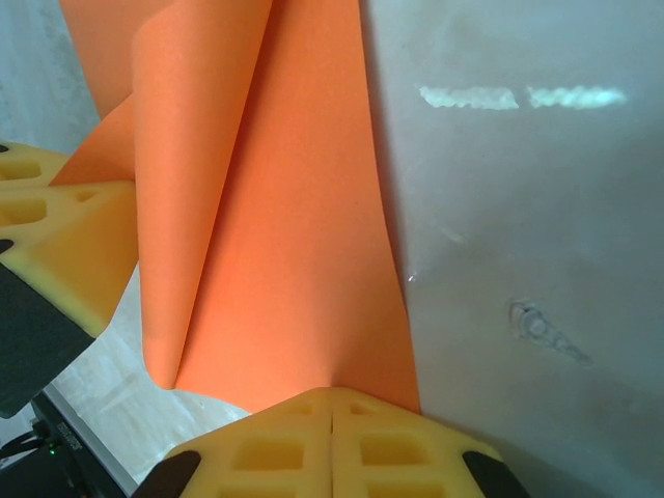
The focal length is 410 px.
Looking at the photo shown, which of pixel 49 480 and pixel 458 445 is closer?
pixel 458 445

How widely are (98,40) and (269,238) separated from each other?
75 mm

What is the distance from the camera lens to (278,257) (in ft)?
0.274

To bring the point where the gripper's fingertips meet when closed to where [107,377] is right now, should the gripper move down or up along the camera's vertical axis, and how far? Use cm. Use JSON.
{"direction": "down", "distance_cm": 3.1}

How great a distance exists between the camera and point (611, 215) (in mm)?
47

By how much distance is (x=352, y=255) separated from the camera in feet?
0.238

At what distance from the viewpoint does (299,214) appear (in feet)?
0.250

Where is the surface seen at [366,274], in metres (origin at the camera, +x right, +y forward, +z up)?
(0.006, 0.072, -0.004)

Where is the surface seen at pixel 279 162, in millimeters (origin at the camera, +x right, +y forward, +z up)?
(-10, 75, 17)

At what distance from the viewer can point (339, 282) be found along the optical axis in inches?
3.00

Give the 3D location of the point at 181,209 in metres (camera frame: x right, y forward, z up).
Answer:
(-0.029, 0.078, 0.009)

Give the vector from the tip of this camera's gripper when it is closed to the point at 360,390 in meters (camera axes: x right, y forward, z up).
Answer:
(0.005, -0.011, 0.008)

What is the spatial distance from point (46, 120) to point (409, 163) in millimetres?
158

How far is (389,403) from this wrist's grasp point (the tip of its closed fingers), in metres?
0.017

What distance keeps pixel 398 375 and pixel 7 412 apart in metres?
0.085

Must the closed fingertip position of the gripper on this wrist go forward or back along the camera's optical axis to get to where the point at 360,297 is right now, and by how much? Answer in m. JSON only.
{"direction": "back", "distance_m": 0.019}

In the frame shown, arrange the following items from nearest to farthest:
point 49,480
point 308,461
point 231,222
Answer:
point 308,461
point 231,222
point 49,480

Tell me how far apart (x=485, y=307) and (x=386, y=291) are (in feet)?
0.055

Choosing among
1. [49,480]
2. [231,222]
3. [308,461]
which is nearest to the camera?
[308,461]

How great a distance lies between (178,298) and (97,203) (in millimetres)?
30

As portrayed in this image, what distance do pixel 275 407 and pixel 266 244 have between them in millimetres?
32

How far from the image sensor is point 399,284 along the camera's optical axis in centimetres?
7.0

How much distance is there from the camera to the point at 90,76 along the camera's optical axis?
0.117 metres

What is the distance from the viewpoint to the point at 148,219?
8.2 centimetres

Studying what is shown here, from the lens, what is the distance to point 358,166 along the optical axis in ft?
0.216

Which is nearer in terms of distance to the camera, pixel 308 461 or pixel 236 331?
pixel 308 461
